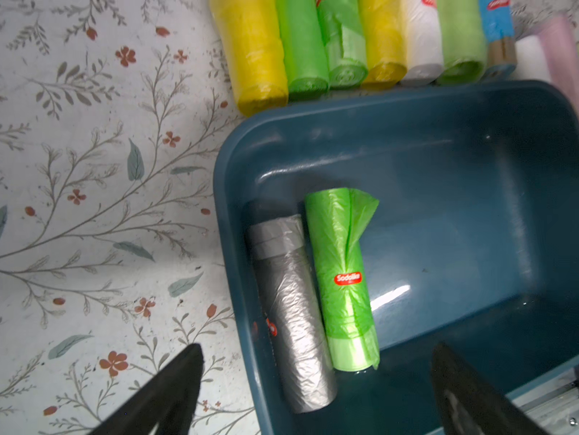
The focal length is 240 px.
[request] Which has fewer pixel columns between it and the image's left edge: the yellow roll seen at <246, 20> or the bright green roll seen at <463, 38>?
[reply] The yellow roll.
[request] Imagine looking back at the camera from the far side of the scene. Would the yellow roll seen at <246, 20> be on your left or right compared to the bright green roll seen at <463, 38>?
[reply] Right.
